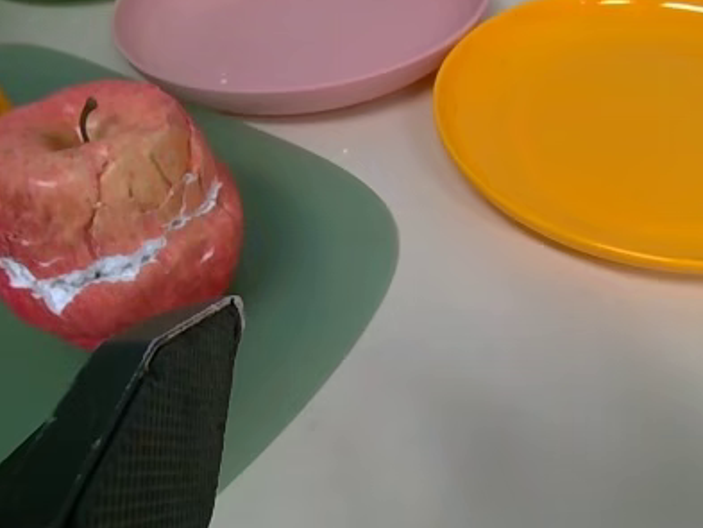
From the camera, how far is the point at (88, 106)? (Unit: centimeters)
21.9 centimeters.
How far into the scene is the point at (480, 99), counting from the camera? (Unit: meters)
0.323 meters.
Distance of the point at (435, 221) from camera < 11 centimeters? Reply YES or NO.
NO.
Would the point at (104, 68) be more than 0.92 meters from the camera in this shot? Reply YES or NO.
NO.
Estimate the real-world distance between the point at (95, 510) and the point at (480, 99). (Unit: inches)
11.4 inches.
